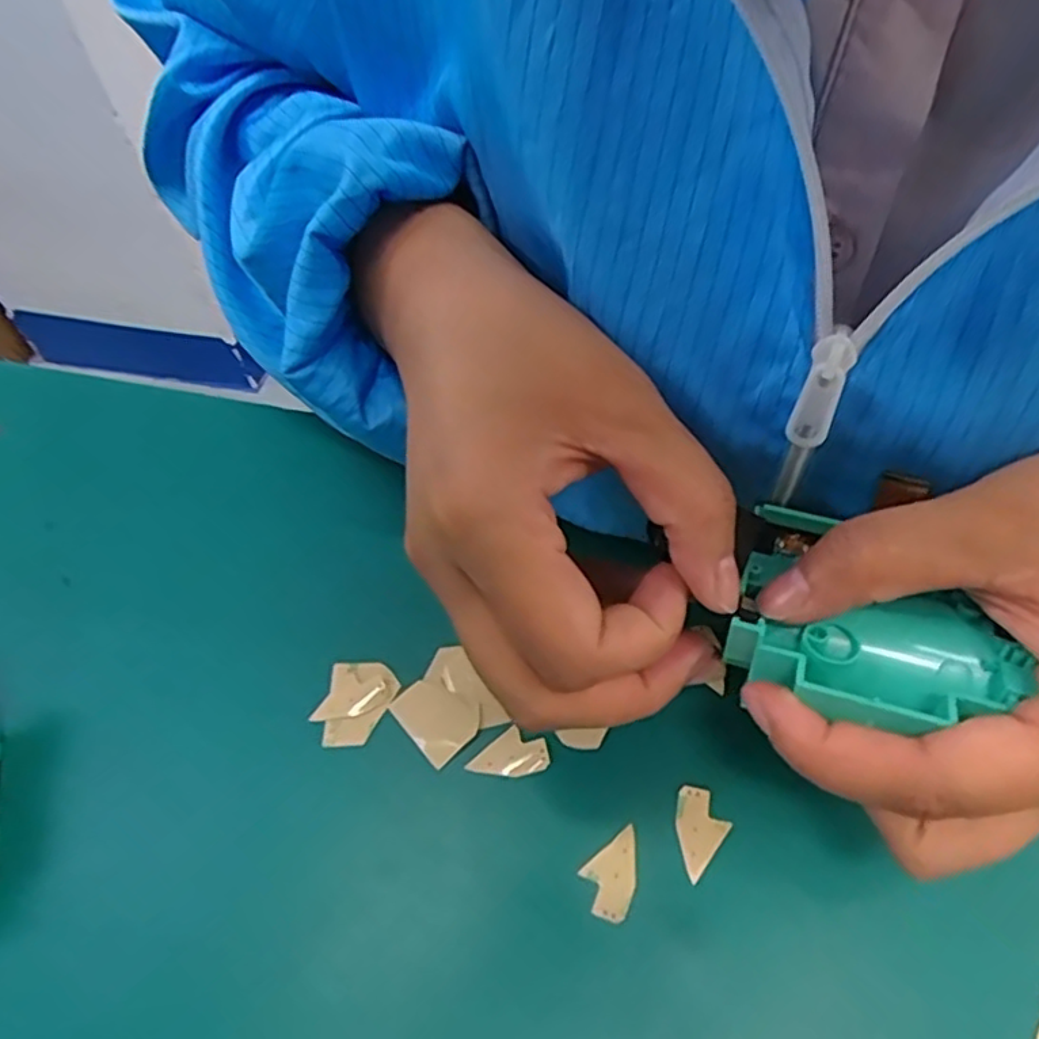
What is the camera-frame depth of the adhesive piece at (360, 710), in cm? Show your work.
Edge pixels: (373, 661), (333, 747)
Real size parallel to the image plane ≈ 3.3 cm
Apparent size = √((373 − 333)² + (747 − 661)²) = 95 px
Focal length ≈ 760 px
Depth = focal length × real size / apparent size = 760 × 3.3 / 95 = 26.4 cm
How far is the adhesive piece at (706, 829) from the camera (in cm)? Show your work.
Edge pixels: (680, 788), (702, 876)
Real size parallel to the image plane ≈ 2.9 cm
Apparent size = √((702 − 680)² + (876 − 788)²) = 91 px
Depth = focal length × real size / apparent size = 760 × 2.9 / 91 = 24.2 cm
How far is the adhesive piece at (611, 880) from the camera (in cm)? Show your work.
Edge pixels: (619, 831), (619, 923)
Real size parallel to the image plane ≈ 2.8 cm
Apparent size = 923 − 831 = 92 px
Depth = focal length × real size / apparent size = 760 × 2.8 / 92 = 23.1 cm
